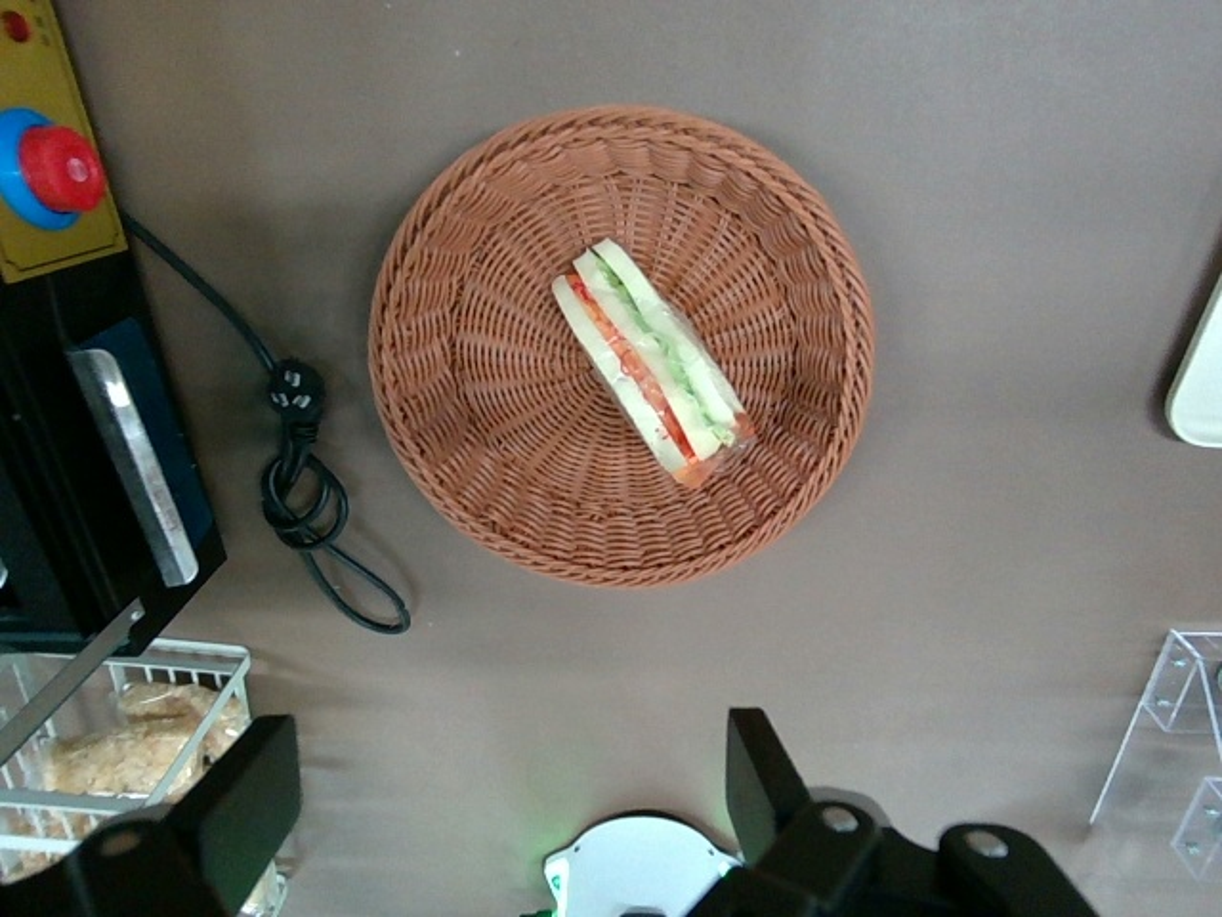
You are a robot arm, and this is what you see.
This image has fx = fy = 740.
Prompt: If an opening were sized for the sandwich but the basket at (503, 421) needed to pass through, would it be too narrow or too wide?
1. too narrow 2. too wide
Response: 1. too narrow

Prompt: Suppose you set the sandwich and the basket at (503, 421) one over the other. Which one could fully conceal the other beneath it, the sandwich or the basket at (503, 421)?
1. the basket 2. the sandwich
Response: 1. the basket

